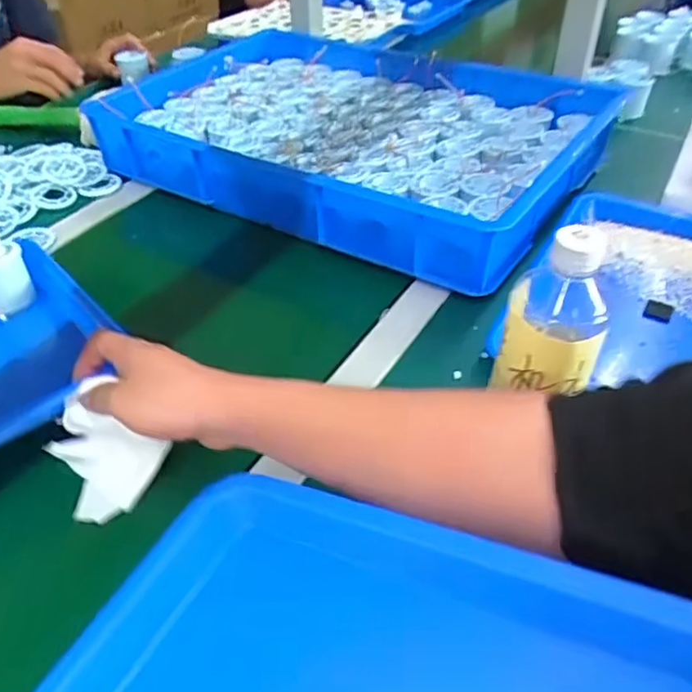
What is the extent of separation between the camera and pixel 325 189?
65.9 centimetres

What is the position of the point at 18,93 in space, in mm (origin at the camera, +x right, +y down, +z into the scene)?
(-464, -357, 883)

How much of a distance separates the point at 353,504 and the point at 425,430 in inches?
2.55

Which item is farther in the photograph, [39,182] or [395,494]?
[39,182]

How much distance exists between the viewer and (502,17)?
1.934 meters

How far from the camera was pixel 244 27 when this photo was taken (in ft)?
4.408

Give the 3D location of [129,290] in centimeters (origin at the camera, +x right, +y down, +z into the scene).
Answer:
(-25.5, -6.5, 73.4)

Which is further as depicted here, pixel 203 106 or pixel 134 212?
pixel 203 106

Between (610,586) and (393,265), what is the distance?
0.441m

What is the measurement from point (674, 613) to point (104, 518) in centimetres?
37.2

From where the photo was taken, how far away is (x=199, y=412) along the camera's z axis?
41.1 centimetres

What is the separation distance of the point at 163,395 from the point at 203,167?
40.4 centimetres

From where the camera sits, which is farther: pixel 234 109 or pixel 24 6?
pixel 24 6

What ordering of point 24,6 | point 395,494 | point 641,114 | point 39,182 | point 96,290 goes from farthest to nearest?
point 24,6 → point 641,114 → point 39,182 → point 96,290 → point 395,494

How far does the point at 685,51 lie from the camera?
1169mm

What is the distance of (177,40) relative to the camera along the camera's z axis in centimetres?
114.7

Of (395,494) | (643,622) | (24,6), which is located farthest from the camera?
(24,6)

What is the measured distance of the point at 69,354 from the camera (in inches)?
22.57

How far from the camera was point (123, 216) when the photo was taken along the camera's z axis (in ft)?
2.501

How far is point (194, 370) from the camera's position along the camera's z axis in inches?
17.07

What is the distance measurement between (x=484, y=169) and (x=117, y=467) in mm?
527

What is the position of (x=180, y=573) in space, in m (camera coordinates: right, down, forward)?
(-0.103, 0.142, 0.384)

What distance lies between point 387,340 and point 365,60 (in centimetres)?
58.3
